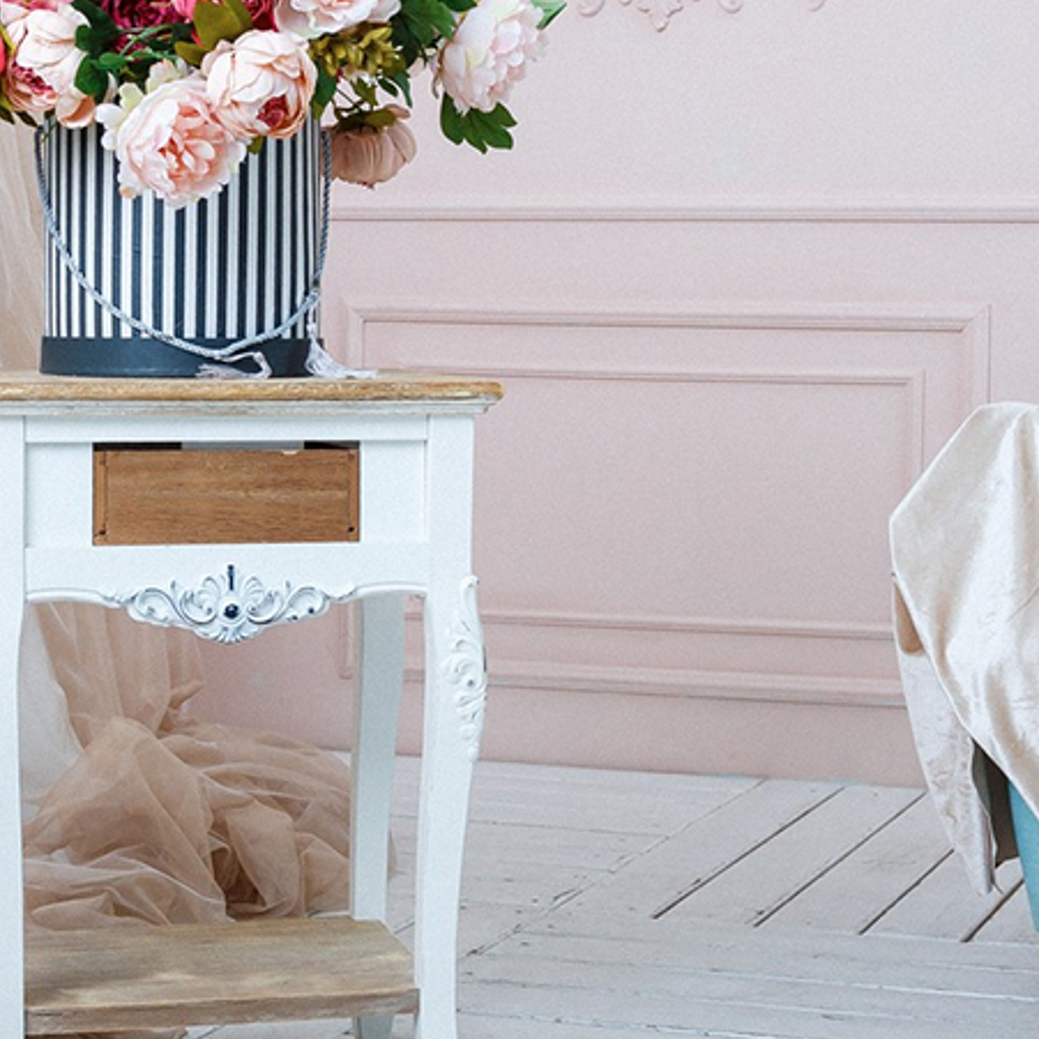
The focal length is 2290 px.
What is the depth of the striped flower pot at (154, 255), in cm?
182.9
